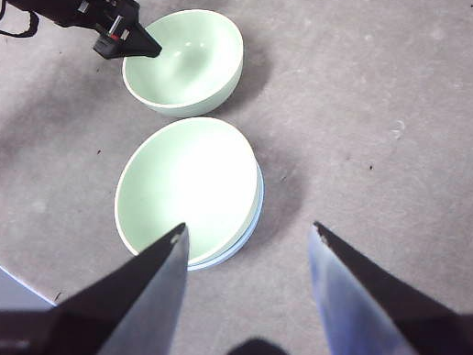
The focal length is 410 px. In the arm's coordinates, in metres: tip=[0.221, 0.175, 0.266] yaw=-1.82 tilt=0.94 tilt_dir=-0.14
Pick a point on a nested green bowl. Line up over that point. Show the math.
Nested green bowl: pixel (188, 187)
Going straight down, the gripper lands at: (290, 344)
Offset right in the image ≈ -0.093 m
Offset up in the image ≈ 0.140 m
Image right, in the arm's axes = (cos(yaw), sin(yaw)) = (cos(-1.82), sin(-1.82)) = (-0.247, -0.969)
Image up, in the arm's axes = (-sin(yaw), cos(yaw)) = (0.969, -0.247)
Move = offset right × image right + offset up × image up = -0.093 × (-0.247, -0.969) + 0.140 × (0.969, -0.247) = (0.159, 0.056) m
New position = tip + move = (0.221, 0.175) + (0.159, 0.056) = (0.380, 0.231) m
Distance to move = √(0.159² + 0.056²) = 0.169 m
Lined up before moving (within 0.02 m)? 0.169 ≥ 0.02, so no
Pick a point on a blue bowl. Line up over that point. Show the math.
Blue bowl: pixel (254, 219)
Going straight down, the gripper lands at: (290, 344)
Offset right in the image ≈ -0.025 m
Offset up in the image ≈ 0.094 m
Image right, in the arm's axes = (cos(yaw), sin(yaw)) = (cos(-1.82), sin(-1.82)) = (-0.247, -0.969)
Image up, in the arm's axes = (-sin(yaw), cos(yaw)) = (0.969, -0.247)
Move = offset right × image right + offset up × image up = -0.025 × (-0.247, -0.969) + 0.094 × (0.969, -0.247) = (0.097, 0.001) m
New position = tip + move = (0.221, 0.175) + (0.097, 0.001) = (0.318, 0.176) m
Distance to move = √(0.097² + 0.001²) = 0.097 m
Lined up before moving (within 0.02 m)? 0.097 ≥ 0.02, so no
